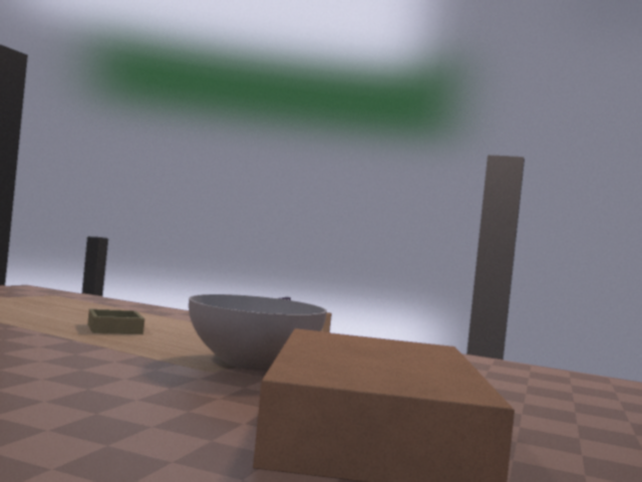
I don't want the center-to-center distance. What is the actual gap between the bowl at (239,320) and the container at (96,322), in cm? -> Approximately 12.8 centimeters
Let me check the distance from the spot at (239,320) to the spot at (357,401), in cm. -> Approximately 28.9 centimeters
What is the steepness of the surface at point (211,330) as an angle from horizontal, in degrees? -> Approximately 64 deg
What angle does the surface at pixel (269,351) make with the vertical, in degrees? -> Approximately 41 deg
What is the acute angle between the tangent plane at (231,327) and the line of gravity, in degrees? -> Approximately 18 deg
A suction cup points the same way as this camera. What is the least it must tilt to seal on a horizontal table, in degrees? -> Approximately 89 deg
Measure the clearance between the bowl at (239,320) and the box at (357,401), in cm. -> Approximately 1.9 centimeters
